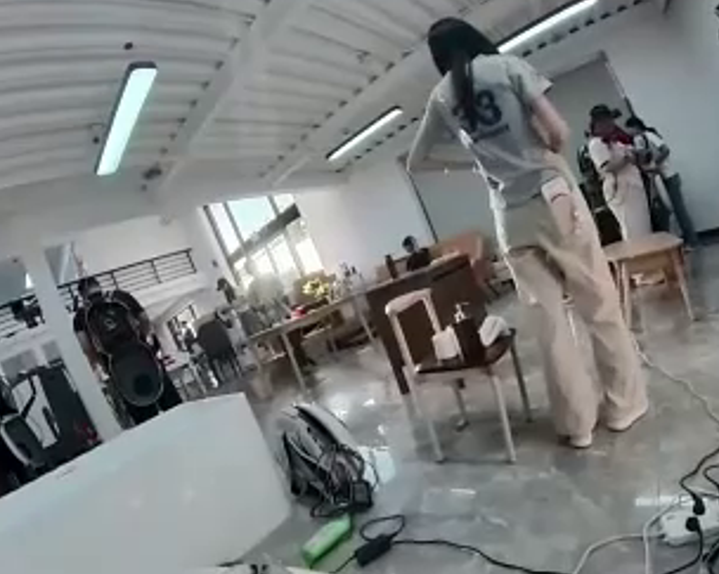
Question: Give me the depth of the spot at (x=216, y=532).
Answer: 39.9in

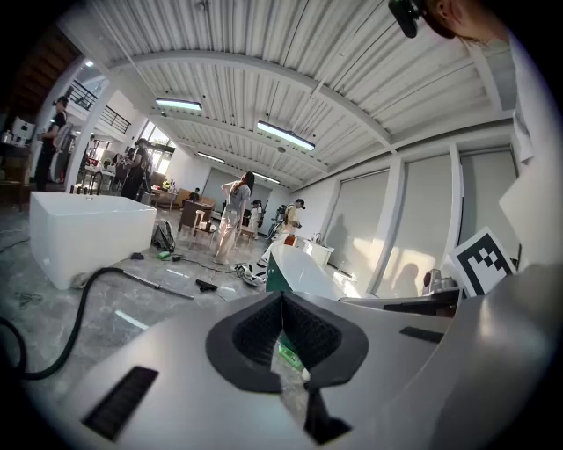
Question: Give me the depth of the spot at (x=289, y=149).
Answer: 123.2in

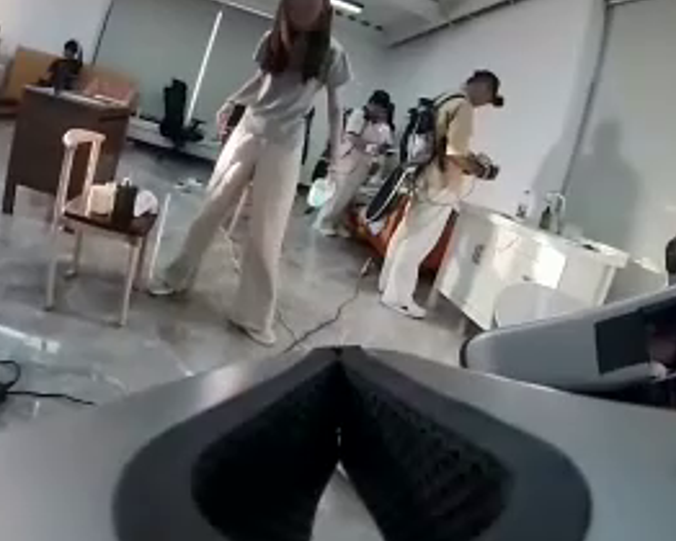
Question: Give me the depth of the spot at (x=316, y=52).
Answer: 52.3in

